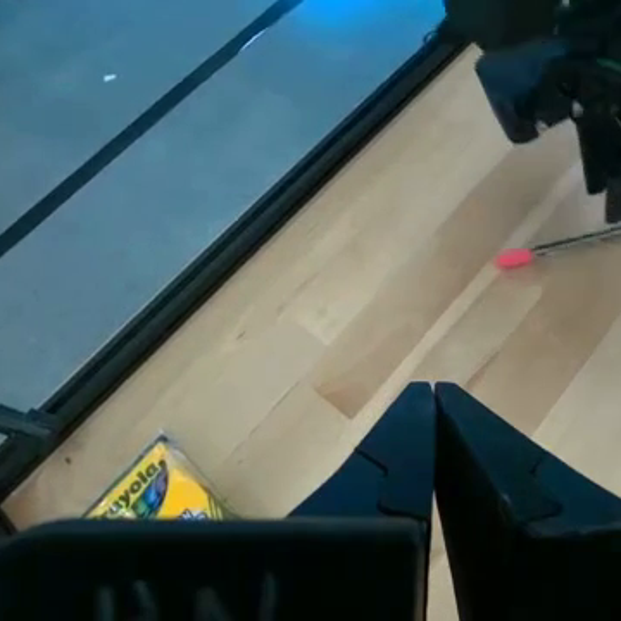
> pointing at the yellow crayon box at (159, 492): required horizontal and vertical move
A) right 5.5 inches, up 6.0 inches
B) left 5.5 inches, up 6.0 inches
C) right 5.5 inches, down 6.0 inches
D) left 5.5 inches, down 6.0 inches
D
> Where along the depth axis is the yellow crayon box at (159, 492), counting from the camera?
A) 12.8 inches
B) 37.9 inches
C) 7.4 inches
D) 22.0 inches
A
